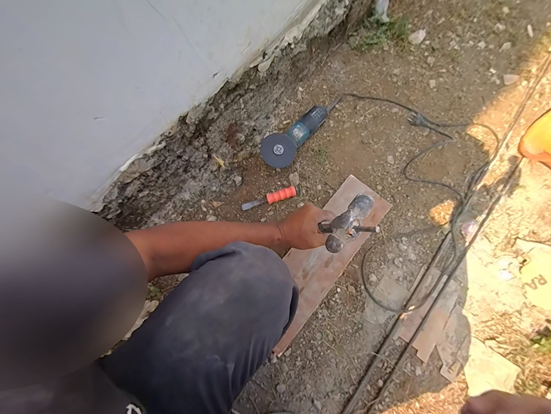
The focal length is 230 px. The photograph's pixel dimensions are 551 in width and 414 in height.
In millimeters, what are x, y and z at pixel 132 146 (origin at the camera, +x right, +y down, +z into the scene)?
(-293, -123, 477)

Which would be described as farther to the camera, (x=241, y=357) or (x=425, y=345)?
(x=425, y=345)

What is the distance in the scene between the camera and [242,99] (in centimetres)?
65.4

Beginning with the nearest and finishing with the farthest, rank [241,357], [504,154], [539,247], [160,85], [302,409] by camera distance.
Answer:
[241,357]
[160,85]
[302,409]
[539,247]
[504,154]

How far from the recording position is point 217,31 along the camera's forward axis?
17.82 inches

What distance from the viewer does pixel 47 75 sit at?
27.0 cm

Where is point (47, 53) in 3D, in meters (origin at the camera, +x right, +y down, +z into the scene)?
(-0.244, -0.164, 0.249)

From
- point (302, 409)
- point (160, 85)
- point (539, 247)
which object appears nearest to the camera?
point (160, 85)

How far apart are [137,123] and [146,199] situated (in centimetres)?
23.9

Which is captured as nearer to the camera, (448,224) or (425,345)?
(425,345)

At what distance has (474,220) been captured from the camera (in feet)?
2.313

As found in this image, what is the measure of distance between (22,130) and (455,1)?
1.319m

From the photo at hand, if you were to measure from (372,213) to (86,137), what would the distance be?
706 mm

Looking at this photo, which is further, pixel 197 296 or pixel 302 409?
pixel 302 409

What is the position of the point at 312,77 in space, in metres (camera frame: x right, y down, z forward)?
(0.136, -0.468, 0.844)

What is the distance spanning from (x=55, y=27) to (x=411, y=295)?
2.767 ft

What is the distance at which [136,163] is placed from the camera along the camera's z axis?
1.675 ft

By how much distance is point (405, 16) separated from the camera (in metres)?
0.856

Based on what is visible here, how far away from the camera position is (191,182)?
0.723 meters

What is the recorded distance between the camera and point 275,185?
2.481ft

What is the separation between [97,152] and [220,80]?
29.9 cm

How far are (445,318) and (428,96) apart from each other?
70.9 cm

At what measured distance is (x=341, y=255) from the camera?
67.4 cm
